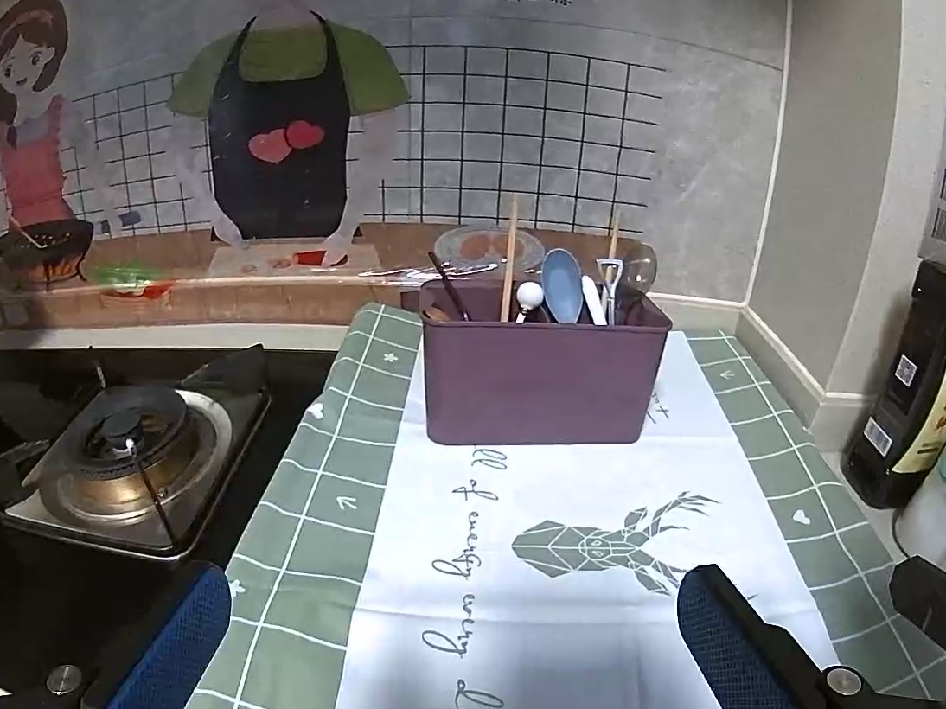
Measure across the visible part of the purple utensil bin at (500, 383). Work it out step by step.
Real span ≈ 17.8 cm
Edges: (424, 361), (656, 372)
Span in the image = sqrt((656 - 424)^2 + (372 - 361)^2) = 232 px
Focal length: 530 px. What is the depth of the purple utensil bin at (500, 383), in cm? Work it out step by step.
Depth = focal length * real span / span in the image = 530 * 17.8 / 232 = 40.7 cm
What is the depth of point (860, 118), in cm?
30.4
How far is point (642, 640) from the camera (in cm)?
27.1
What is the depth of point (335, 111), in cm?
47.4
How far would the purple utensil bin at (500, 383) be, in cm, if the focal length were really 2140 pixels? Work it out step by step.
Depth = focal length * real span / span in the image = 2140 * 17.8 / 232 = 164.2 cm
